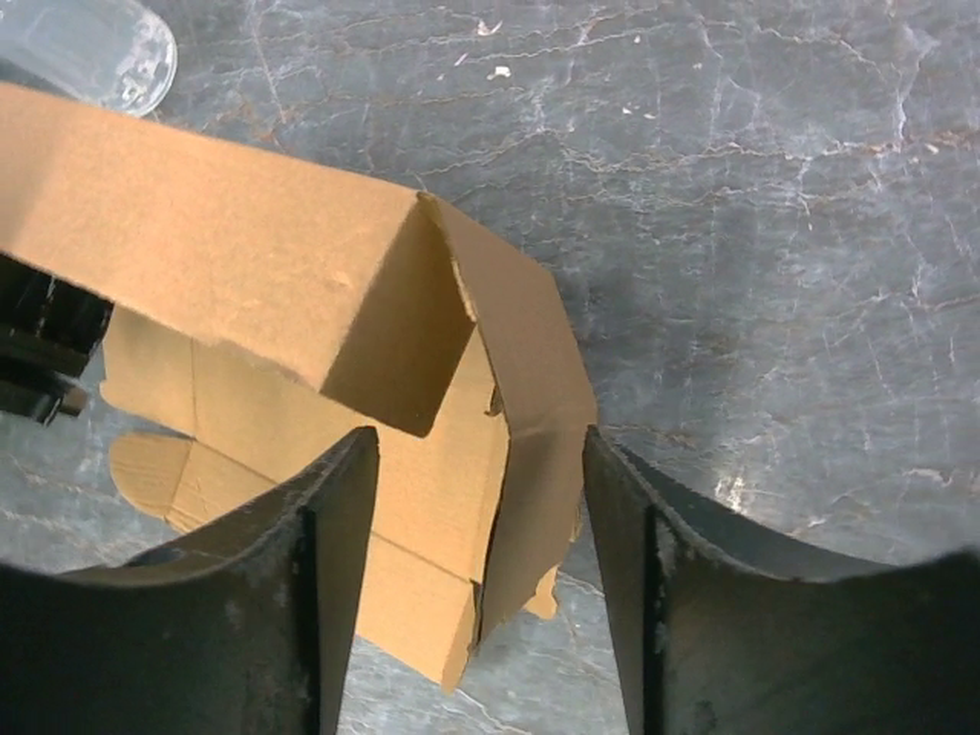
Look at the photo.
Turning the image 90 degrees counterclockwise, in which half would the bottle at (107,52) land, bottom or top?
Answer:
bottom
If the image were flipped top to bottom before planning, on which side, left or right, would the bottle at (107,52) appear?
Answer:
left
